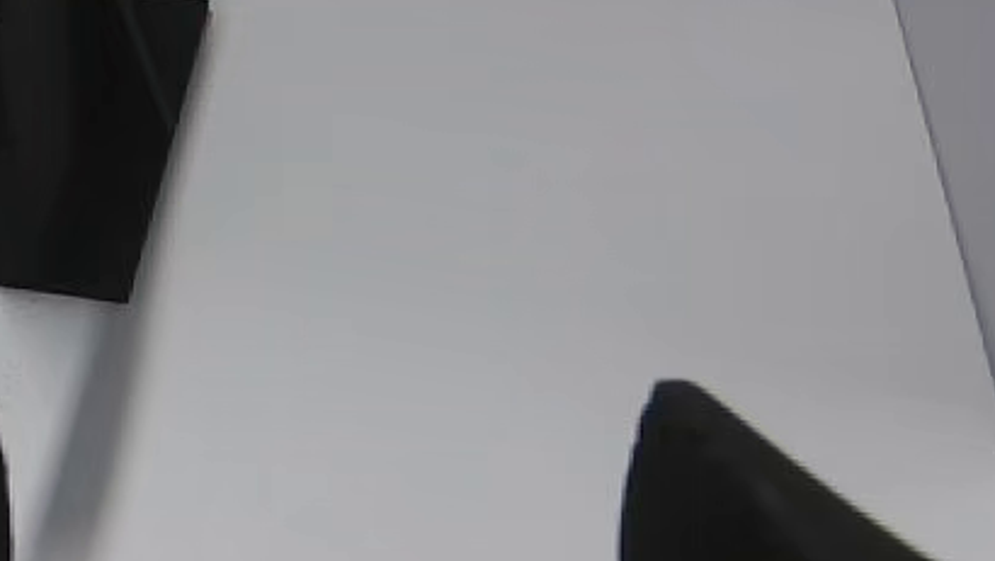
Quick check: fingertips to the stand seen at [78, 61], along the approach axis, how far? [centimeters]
29.6
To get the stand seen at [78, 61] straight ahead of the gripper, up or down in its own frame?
down
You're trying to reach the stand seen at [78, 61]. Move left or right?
left
